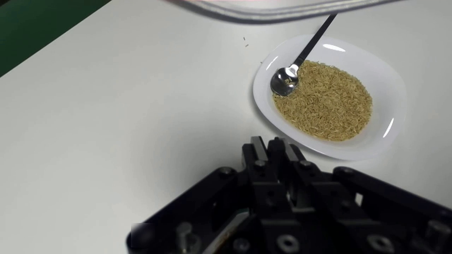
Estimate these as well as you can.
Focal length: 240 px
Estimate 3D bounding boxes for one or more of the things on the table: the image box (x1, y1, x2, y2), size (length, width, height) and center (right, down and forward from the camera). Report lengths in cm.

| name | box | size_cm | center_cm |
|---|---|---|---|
| white plate | [253, 35, 407, 160] | [21.4, 20.5, 3.2] | [15.6, -5.1, 37.8] |

